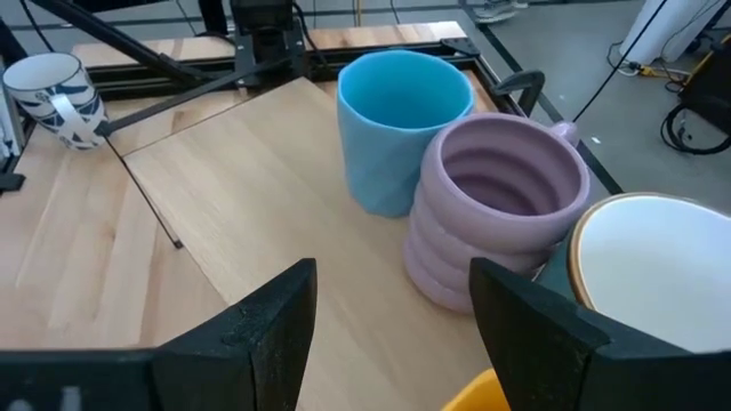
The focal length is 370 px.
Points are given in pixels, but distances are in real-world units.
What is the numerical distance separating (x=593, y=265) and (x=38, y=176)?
0.635 meters

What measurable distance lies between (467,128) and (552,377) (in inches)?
6.45

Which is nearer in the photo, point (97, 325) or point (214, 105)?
point (97, 325)

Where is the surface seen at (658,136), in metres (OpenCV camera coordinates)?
(1.560, -0.384, 1.941)

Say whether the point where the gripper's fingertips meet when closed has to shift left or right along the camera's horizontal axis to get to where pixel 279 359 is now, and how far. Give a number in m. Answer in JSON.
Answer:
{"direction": "left", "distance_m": 0.027}

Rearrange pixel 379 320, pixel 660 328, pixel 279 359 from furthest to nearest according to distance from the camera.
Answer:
pixel 379 320, pixel 660 328, pixel 279 359

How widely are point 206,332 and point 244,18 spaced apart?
1.938ft

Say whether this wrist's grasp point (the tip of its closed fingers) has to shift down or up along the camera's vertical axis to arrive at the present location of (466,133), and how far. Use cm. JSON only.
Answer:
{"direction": "up", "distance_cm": 6.2}

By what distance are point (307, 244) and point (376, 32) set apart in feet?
2.038

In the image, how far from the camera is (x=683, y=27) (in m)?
2.141

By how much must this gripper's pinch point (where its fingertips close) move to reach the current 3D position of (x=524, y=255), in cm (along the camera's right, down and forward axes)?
(7.0, 0.4, 7.4)

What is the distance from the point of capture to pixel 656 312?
14.1cm

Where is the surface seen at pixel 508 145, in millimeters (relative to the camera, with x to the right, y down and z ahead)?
(88, -38, 223)

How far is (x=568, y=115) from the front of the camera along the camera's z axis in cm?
202.5

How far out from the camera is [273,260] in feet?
0.889

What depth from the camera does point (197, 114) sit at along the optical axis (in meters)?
0.586

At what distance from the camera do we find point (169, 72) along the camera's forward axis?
578 mm

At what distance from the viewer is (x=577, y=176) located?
0.185 metres

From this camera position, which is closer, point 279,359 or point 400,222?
point 279,359

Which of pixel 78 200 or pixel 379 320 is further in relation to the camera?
pixel 78 200

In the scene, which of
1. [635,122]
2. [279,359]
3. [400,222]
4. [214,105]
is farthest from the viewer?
[635,122]

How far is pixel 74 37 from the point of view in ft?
2.229

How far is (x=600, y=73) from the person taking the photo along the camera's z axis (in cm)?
231.9

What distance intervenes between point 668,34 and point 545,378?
115.73 inches

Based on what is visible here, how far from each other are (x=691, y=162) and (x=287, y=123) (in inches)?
88.44

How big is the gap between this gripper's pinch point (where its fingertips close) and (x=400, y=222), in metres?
0.190

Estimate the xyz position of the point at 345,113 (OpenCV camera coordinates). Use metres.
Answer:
(-0.011, -0.060, 0.234)
